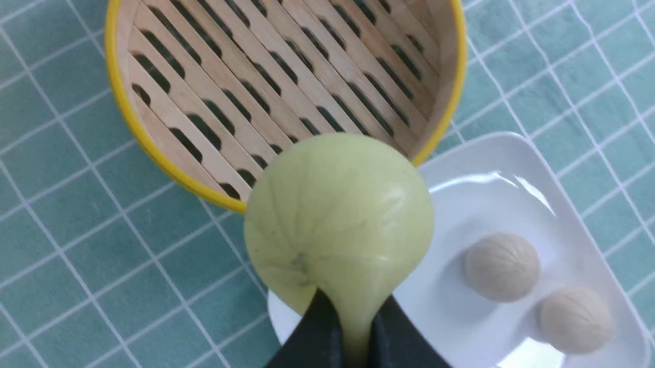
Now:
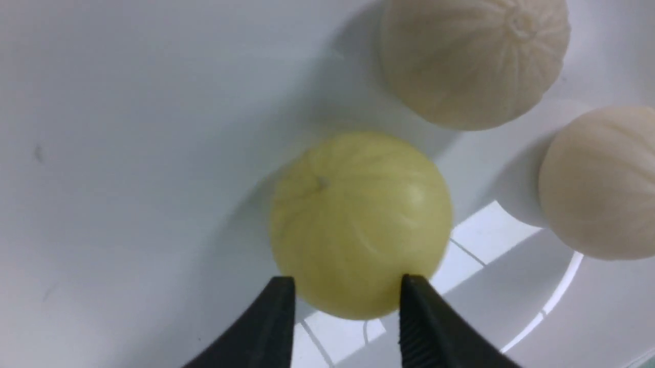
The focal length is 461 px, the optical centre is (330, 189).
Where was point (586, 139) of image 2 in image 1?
[561, 307]
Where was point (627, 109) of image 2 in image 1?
[578, 292]
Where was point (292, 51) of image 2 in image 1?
[428, 276]
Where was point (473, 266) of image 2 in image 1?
out of view
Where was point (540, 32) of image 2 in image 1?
[530, 272]
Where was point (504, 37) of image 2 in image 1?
[516, 275]
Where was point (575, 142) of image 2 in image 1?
[557, 308]
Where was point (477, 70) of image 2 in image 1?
[508, 286]
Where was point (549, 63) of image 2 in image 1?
[536, 281]
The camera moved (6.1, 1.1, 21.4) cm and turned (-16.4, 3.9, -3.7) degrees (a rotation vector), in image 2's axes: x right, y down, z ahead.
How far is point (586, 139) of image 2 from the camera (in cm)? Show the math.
Same point in image 1: (561, 307)
Lens distortion: small
Corrected for the turn = (561, 307) rotated by (16.4, -3.9, 3.7) degrees = (512, 184)
Shift in x = 512 - 586 = -74 px
Pixels from centre = 512 - 330 = 182 px
Depth = (focal length * move right - pixels from centre * move ahead) / shift = (461 * 6.1 - 182 * 21.4) / (-74) = (2812.1 - 3894.8) / (-74) = -1082.7 / (-74) = 14.6 cm
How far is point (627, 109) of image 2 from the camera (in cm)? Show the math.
Same point in image 1: (578, 292)
Lens distortion: small
Corrected for the turn = (578, 292) rotated by (16.4, -3.9, 3.7) degrees = (531, 171)
Shift in x = 531 - 627 = -96 px
Pixels from centre = 531 - 330 = 201 px
Depth = (focal length * move right - pixels from centre * move ahead) / shift = (461 * 6.1 - 201 * 21.4) / (-96) = (2812.1 - 4301.4) / (-96) = -1489.3 / (-96) = 15.5 cm
